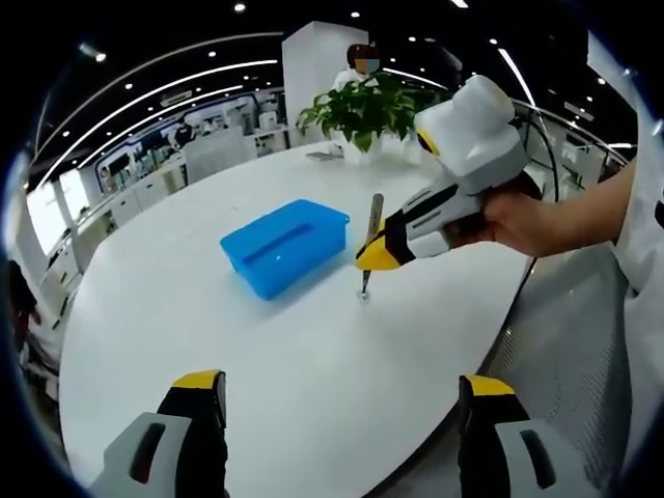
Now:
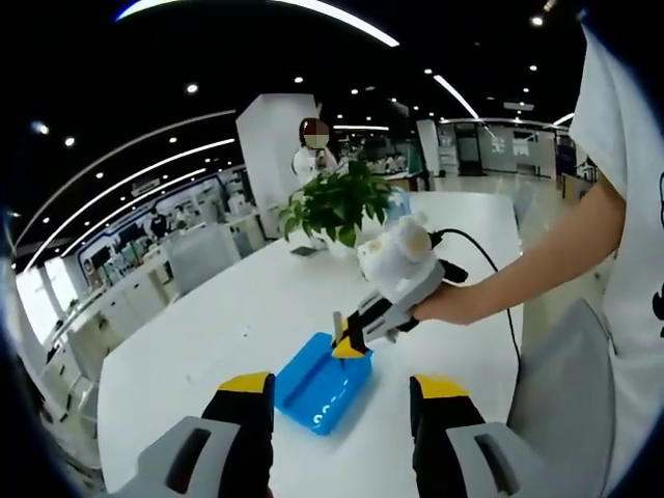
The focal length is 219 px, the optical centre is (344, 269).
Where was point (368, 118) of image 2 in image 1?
[422, 70]
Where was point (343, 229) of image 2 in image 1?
[360, 133]
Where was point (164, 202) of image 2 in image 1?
[193, 115]
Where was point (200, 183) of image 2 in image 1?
[234, 99]
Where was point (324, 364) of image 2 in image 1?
[296, 235]
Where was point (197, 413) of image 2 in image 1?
[161, 272]
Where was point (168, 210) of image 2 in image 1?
[196, 121]
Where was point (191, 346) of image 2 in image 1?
[182, 219]
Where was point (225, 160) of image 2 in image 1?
[264, 80]
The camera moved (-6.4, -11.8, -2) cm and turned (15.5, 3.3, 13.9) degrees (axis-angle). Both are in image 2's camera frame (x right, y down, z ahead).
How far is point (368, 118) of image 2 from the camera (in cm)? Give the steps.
Same point in image 1: (422, 70)
Lens distortion: too large to triangulate
Depth ≈ 450.7 cm
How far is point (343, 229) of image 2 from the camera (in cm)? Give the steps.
Same point in image 1: (360, 133)
Lens distortion: too large to triangulate
Depth ≈ 69.3 cm
